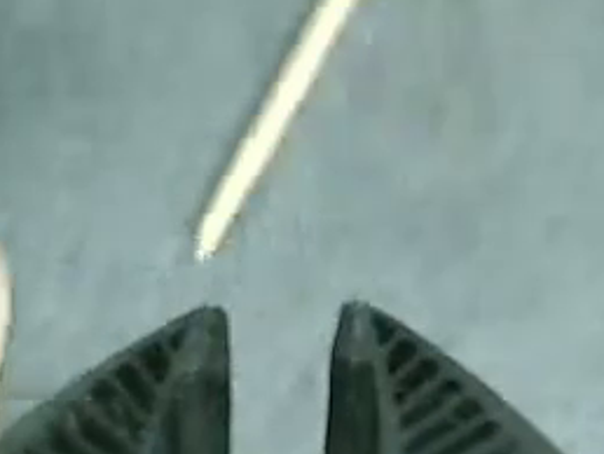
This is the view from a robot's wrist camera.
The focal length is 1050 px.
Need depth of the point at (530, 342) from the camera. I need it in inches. 9.1 inches.
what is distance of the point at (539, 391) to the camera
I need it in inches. 9.0 inches.
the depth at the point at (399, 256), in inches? 9.1 inches.
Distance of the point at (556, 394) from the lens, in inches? 9.0 inches.
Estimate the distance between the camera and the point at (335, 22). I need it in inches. 9.2 inches.
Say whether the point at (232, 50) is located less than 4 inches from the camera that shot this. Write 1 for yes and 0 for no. 0
